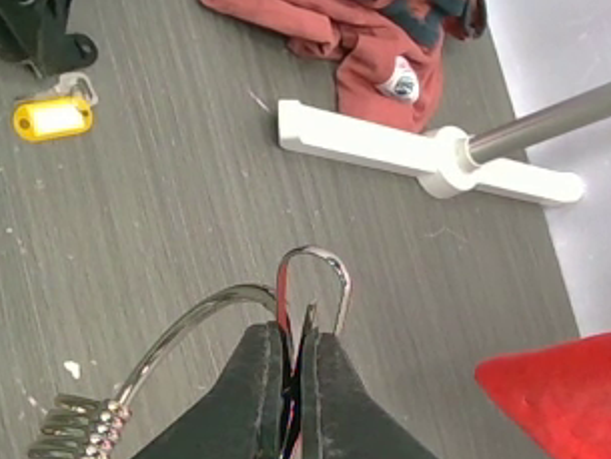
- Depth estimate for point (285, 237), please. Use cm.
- 55.2 centimetres
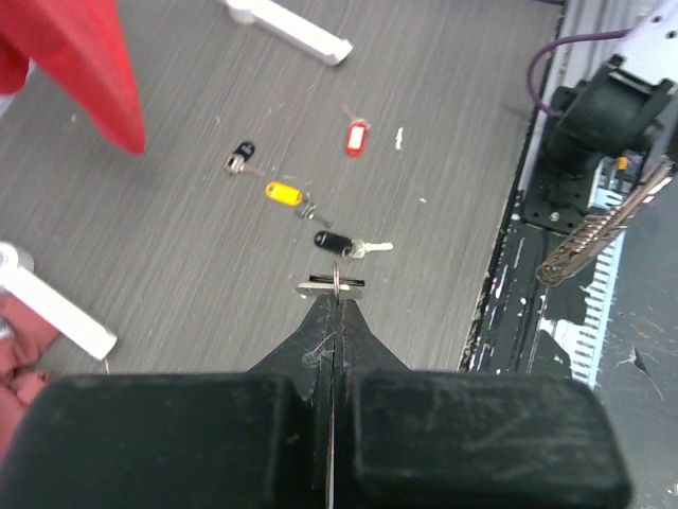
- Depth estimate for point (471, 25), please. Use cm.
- 58.5 centimetres
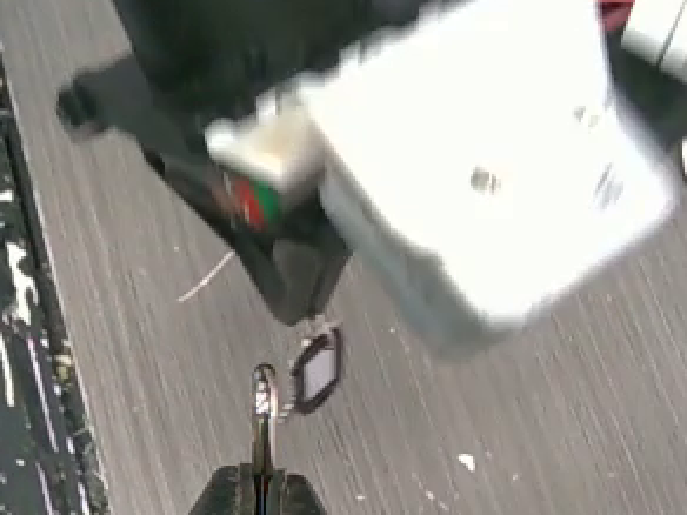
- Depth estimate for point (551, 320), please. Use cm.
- 53.7 centimetres
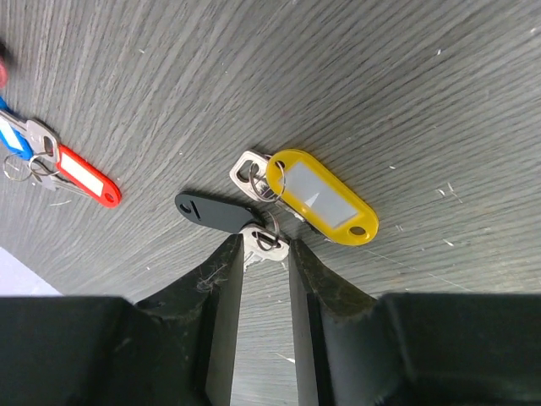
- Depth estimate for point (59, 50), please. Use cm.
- 13.5 centimetres
